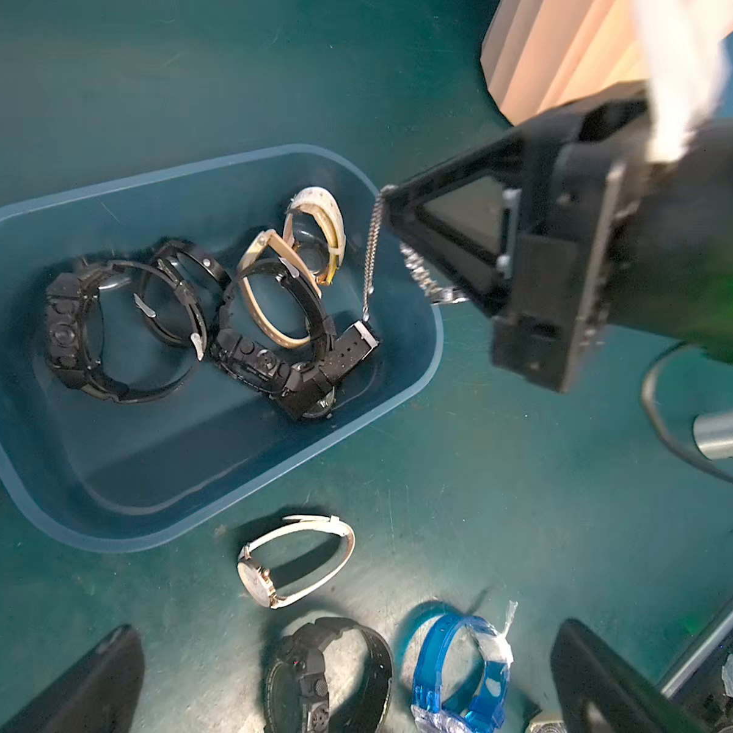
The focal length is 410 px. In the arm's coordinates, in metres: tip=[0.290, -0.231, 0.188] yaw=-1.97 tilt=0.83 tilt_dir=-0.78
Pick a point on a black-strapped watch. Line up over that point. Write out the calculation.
Black-strapped watch: pixel (296, 696)
Going straight down, the gripper lands at: (245, 557)
Gap right in the image ≈ 0.026 m
Gap up in the image ≈ -0.063 m
Image right, in the arm's axes = (cos(yaw), sin(yaw)) = (cos(-1.97), sin(-1.97)) = (-0.389, -0.921)
Image up, in the arm's axes = (-sin(yaw), cos(yaw)) = (0.921, -0.389)
Move = gap right * image right + gap up * image up = 0.026 * (-0.389, -0.921) + (-0.063) * (0.921, -0.389) = (-0.068, 0.001) m
Target = tip + move = (0.290, -0.231) + (-0.068, 0.001) = (0.222, -0.230) m
Distance to move = sqrt((-0.068)^2 + 0.001^2) = 0.068 m
Lined up before moving (within 0.02 m)? 0.068 >= 0.02, so no
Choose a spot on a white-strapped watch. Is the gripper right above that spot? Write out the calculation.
White-strapped watch: pixel (300, 523)
Going straight down, the gripper lands at: (245, 557)
Gap right in the image ≈ 0.033 m
Gap up in the image ≈ 0.016 m
Image right, in the arm's axes = (cos(yaw), sin(yaw)) = (cos(-1.97), sin(-1.97)) = (-0.389, -0.921)
Image up, in the arm's axes = (-sin(yaw), cos(yaw)) = (0.921, -0.389)
Move = gap right * image right + gap up * image up = 0.033 * (-0.389, -0.921) + 0.016 * (0.921, -0.389) = (0.002, -0.037) m
Target = tip + move = (0.290, -0.231) + (0.002, -0.037) = (0.292, -0.268) m
Distance to move = sqrt(0.002^2 + (-0.037)^2) = 0.037 m
Lined up (within 0.02 m)? 0.037 >= 0.02, so no
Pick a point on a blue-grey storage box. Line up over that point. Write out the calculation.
Blue-grey storage box: pixel (117, 477)
Going straight down, the gripper lands at: (245, 557)
Gap right in the image ≈ -0.073 m
Gap up in the image ≈ 0.041 m
Image right, in the arm's axes = (cos(yaw), sin(yaw)) = (cos(-1.97), sin(-1.97)) = (-0.389, -0.921)
Image up, in the arm's axes = (-sin(yaw), cos(yaw)) = (0.921, -0.389)
Move = gap right * image right + gap up * image up = -0.073 * (-0.389, -0.921) + 0.041 * (0.921, -0.389) = (0.066, 0.051) m
Target = tip + move = (0.290, -0.231) + (0.066, 0.051) = (0.356, -0.180) m
Distance to move = sqrt(0.066^2 + 0.051^2) = 0.083 m
Lined up before moving (within 0.02 m)? 0.083 >= 0.02, so no
